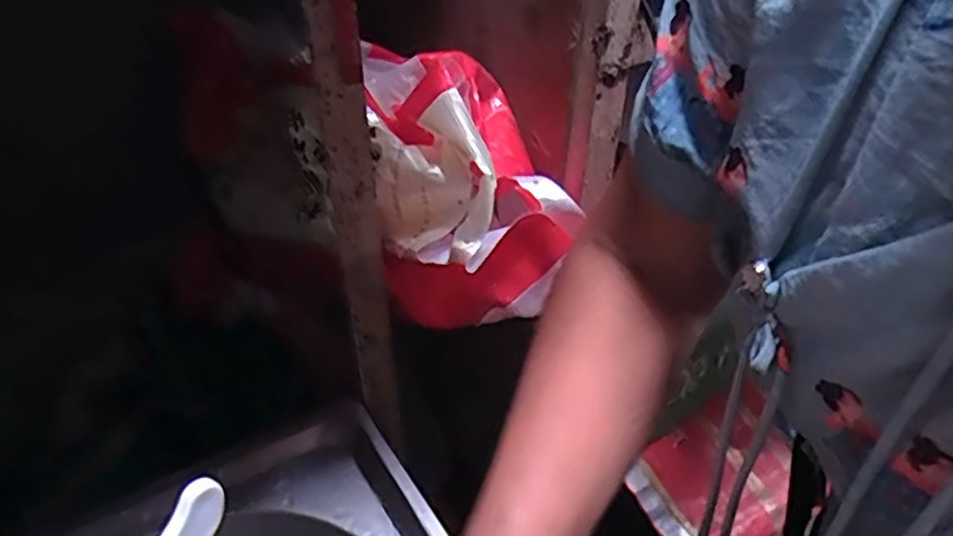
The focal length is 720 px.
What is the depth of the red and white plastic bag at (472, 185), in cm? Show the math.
Edges: (460, 51), (460, 327)
Real size: about 18.6 cm
Size in the image = 327 - 51 = 276 px
Depth = focal length * real size / size in the image = 720 * 18.6 / 276 = 48.5 cm
